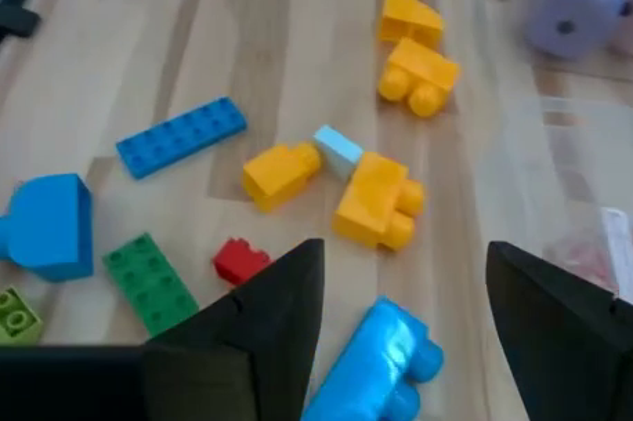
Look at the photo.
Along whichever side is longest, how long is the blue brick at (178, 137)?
0.095 m
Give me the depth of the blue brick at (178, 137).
0.348 m
